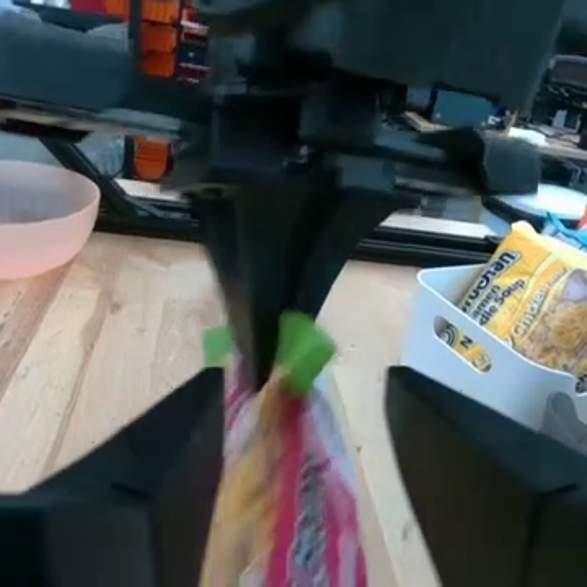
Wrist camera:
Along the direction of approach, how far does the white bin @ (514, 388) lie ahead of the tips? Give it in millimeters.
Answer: Approximately 200 millimeters.
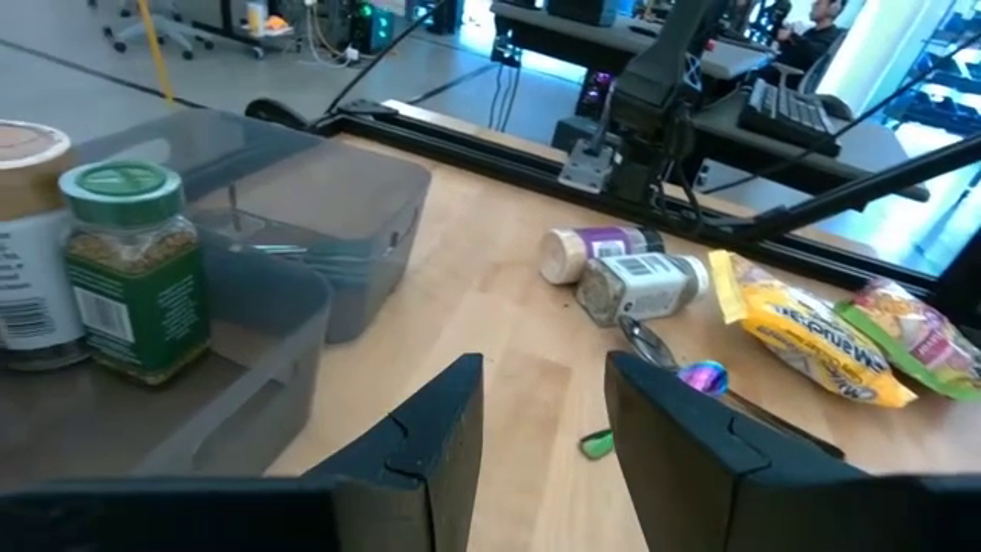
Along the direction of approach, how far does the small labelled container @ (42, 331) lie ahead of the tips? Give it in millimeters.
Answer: Approximately 119 millimeters.
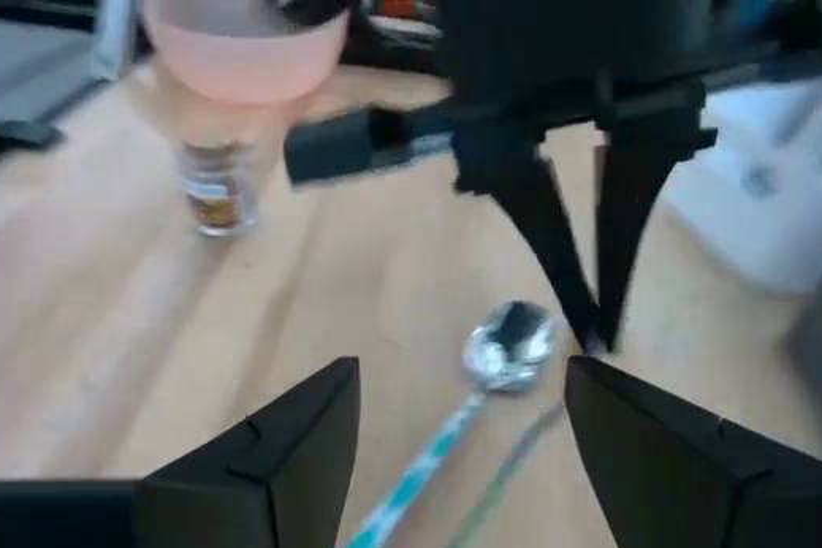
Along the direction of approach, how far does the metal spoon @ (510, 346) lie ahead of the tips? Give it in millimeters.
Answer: Approximately 131 millimeters.
